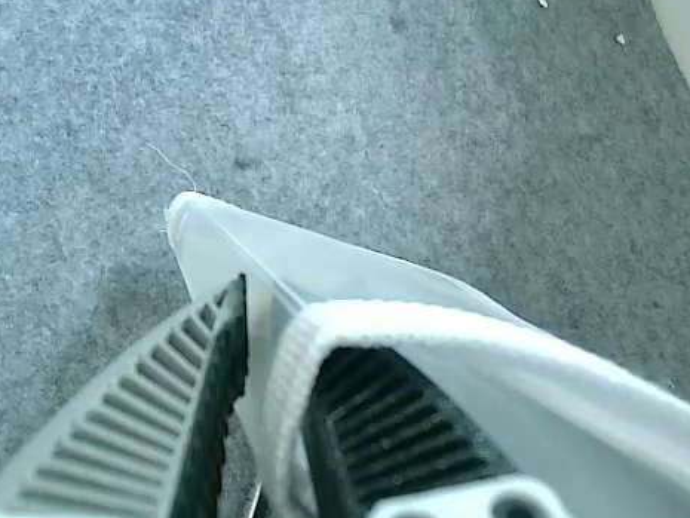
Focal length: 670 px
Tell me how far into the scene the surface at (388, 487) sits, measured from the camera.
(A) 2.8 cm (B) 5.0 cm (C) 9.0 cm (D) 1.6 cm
(C)
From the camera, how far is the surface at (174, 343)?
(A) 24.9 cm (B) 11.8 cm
(B)
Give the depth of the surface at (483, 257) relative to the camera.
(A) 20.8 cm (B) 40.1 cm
(B)
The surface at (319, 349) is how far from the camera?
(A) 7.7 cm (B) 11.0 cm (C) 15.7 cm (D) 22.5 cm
(B)
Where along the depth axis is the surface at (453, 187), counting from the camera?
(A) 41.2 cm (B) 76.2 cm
(A)
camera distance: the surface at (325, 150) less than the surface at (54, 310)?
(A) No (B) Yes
(A)
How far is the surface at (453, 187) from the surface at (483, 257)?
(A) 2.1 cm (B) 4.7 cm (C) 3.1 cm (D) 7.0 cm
(B)
